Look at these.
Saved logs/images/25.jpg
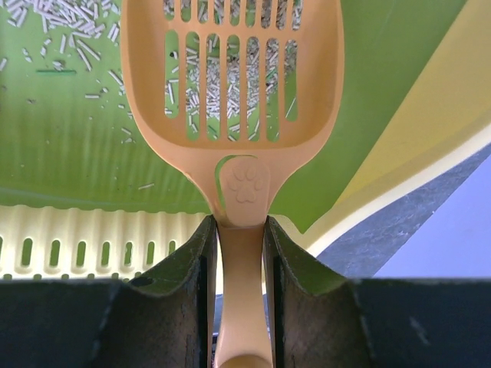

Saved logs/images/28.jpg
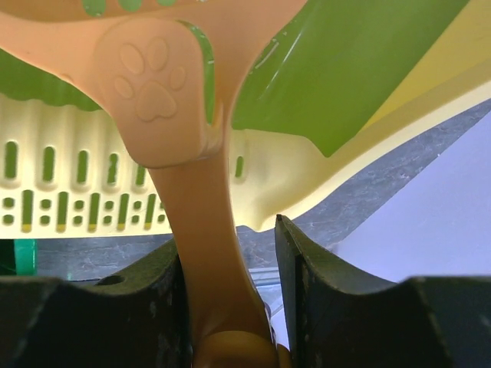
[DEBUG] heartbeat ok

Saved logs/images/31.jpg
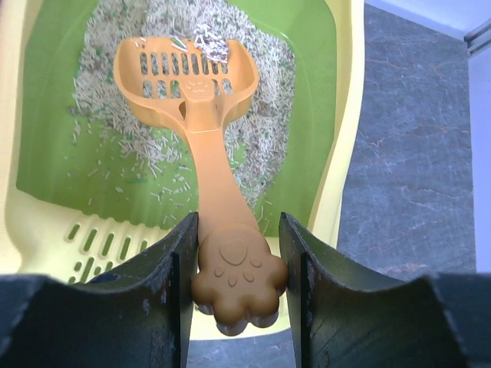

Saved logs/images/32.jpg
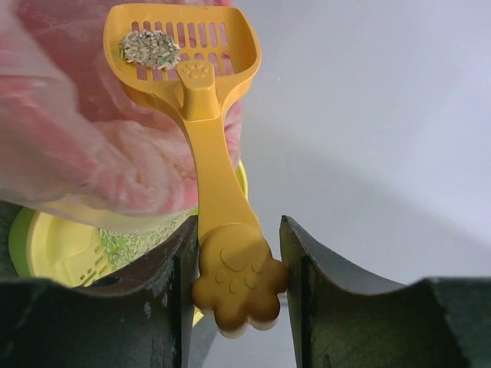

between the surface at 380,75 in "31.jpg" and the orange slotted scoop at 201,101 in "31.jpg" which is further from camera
surface at 380,75 in "31.jpg"
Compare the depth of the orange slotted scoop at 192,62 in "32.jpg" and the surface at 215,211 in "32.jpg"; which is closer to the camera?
surface at 215,211 in "32.jpg"
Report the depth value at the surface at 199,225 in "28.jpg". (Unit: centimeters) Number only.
8.2
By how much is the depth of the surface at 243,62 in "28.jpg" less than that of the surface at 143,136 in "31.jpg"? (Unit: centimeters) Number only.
24.0
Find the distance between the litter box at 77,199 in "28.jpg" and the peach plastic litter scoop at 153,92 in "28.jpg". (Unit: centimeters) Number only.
9.2
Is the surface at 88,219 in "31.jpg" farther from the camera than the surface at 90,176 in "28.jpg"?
Yes.
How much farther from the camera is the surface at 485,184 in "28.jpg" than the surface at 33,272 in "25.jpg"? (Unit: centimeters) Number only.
22.1
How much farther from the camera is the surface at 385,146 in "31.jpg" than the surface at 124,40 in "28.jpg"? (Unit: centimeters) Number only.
33.9
